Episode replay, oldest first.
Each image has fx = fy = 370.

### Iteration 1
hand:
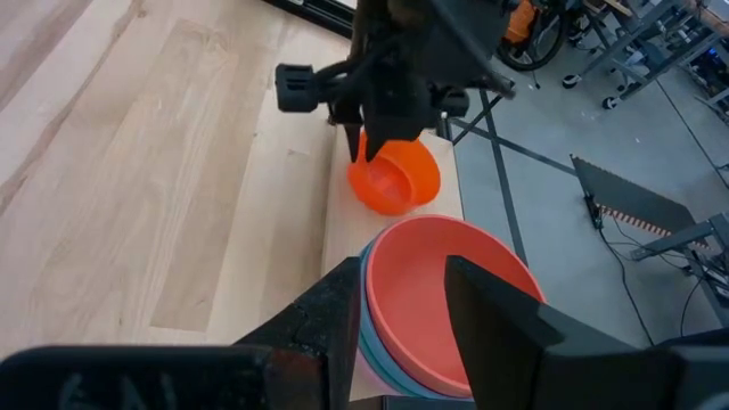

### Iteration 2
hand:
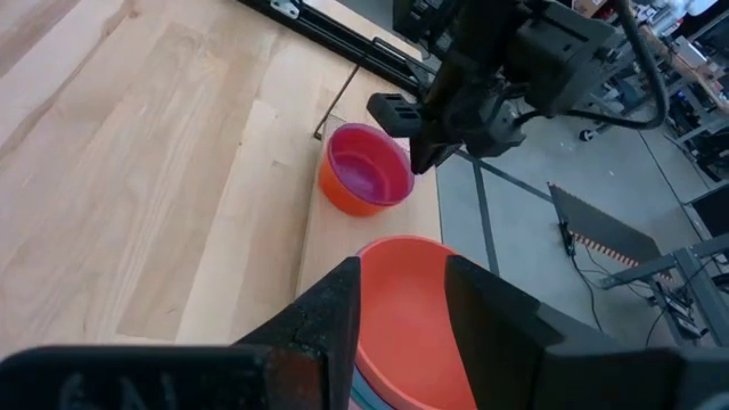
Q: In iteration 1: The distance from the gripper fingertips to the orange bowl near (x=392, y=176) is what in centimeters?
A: 38.3 centimetres
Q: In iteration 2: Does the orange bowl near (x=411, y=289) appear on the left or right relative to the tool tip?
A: right
